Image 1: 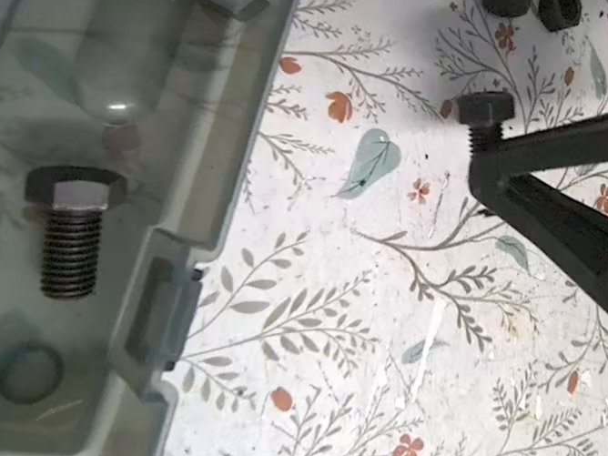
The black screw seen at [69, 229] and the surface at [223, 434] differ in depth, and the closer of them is the black screw seen at [69, 229].
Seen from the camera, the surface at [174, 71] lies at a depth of 8.8 inches.
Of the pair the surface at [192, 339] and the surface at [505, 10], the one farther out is the surface at [505, 10].
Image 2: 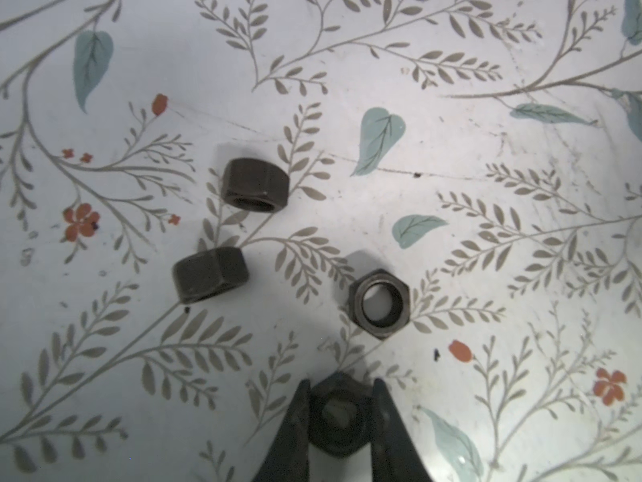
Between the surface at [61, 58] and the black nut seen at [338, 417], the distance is 6.6 inches.
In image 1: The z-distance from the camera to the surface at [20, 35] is 8.1 inches.
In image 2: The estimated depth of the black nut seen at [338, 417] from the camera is 3.8 inches.
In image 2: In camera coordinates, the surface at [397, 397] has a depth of 3.9 inches.
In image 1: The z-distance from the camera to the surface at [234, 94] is 8.2 inches.
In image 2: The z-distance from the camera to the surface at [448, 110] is 4.6 inches.
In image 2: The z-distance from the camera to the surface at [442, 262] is 4.2 inches.
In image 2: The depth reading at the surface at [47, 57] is 4.5 inches.
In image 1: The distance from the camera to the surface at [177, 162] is 8.9 inches.
